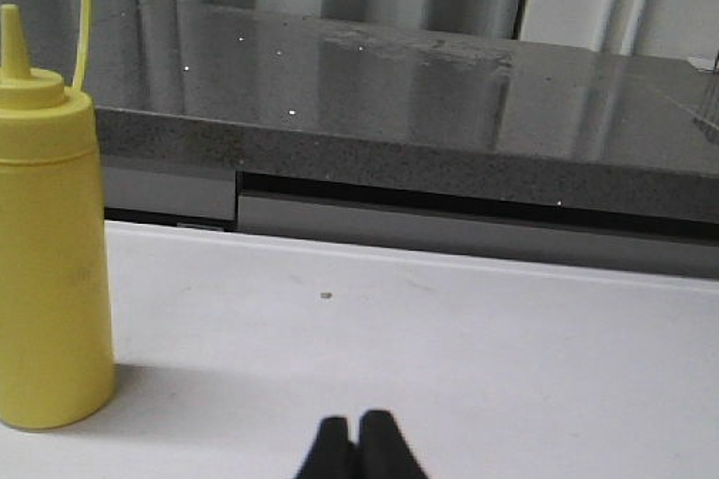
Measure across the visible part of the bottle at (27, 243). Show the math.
Actual span ≈ 19.3 cm
Endpoints: (18, 11), (35, 427)
Apparent span = √((35 - 18)² + (427 - 11)²) = 416 px
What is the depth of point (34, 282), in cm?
31.4
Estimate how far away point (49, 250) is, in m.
0.312
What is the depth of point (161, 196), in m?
0.586
